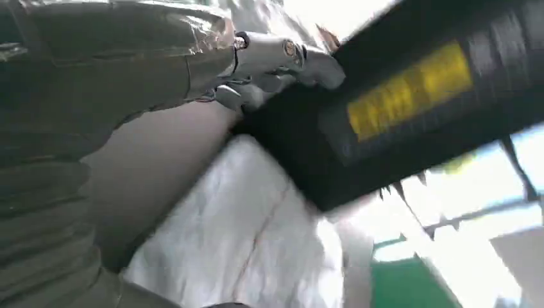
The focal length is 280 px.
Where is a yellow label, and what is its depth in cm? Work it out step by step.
Pixel: (433, 80)
Opposite edges: (399, 74), (419, 113)
Apparent span = sqrt((419 - 399)**2 + (113 - 74)**2) = 44 px
True span ~ 3.5 cm
Distance from the camera = focal length * true span / apparent span = 280 * 3.5 / 44 = 22.3 cm
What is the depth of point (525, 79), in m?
0.186
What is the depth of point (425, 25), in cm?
19.4
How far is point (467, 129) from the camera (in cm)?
21.3
